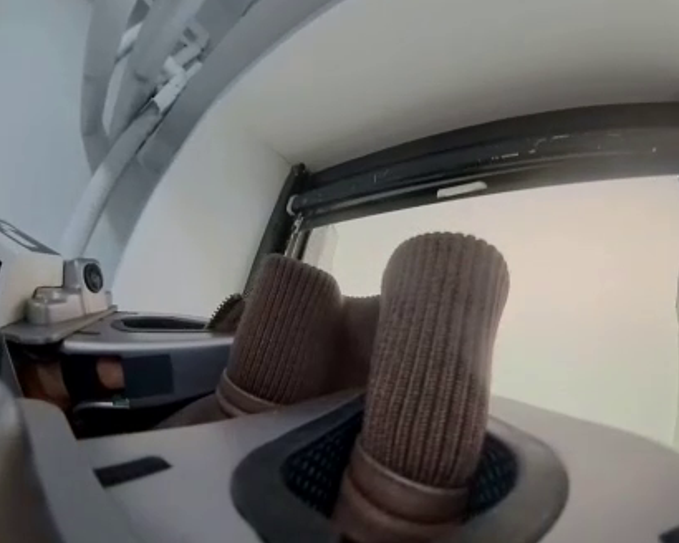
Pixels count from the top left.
Where along the depth axis is the surface at x=443, y=48, counting from the camera (centimetres)? Just the number. 28.1
Out of the surface at x=593, y=68 and the surface at x=174, y=176, which is closer in? surface at x=593, y=68
Depth of the surface at x=509, y=315 from the viewer (centimetres)? Just the number. 31.2
Let me know the depth of the surface at x=578, y=235. [centimetres] Just the number. 27.0
Measure the straight-line distance from the surface at x=593, y=68 to the surface at x=262, y=373. [centimetres] Just the number. 54.7
How far into the scene is the surface at x=532, y=224, counting from the camera (centimetres)? Just the number. 32.6
